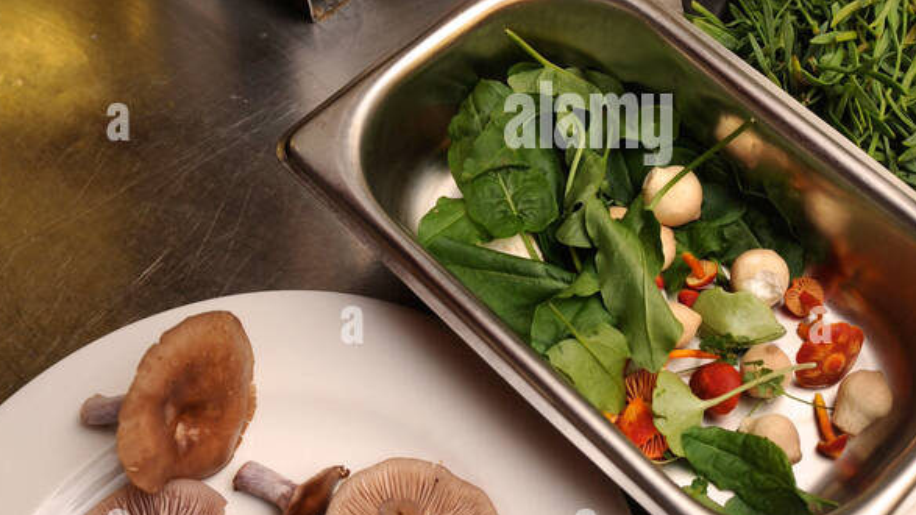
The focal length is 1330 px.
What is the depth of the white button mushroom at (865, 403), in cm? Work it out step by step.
Edges: (855, 369), (855, 438)
True span: about 4.1 cm
Span in pixels = 438 - 369 = 69 px
Depth = focal length * true span / span in pixels = 1330 * 4.1 / 69 = 79.0 cm
